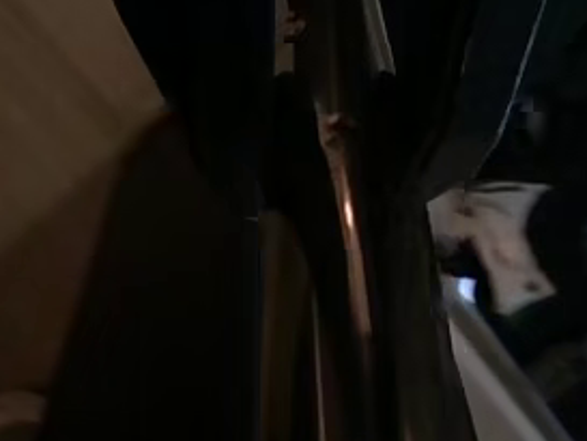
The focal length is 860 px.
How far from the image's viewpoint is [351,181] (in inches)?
3.22

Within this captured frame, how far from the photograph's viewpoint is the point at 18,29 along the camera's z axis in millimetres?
888

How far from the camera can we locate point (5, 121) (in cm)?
93.9

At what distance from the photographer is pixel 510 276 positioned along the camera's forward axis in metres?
0.982

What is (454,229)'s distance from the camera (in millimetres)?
944

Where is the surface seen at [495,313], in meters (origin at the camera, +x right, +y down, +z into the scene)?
(0.238, 0.109, 1.044)

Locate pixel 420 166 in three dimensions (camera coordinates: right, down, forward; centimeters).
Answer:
(1.2, -0.5, 8.6)

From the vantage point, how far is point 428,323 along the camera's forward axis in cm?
7.8

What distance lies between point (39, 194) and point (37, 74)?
0.145 m

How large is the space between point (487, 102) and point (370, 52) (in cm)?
1.7

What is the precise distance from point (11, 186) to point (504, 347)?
621 millimetres

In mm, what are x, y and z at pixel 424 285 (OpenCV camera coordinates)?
(12, 6, 80)

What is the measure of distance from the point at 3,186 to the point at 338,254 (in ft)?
3.152

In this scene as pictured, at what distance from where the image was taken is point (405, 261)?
0.258 ft

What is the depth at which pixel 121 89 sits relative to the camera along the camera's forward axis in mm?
920

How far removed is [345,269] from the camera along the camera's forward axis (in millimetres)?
78
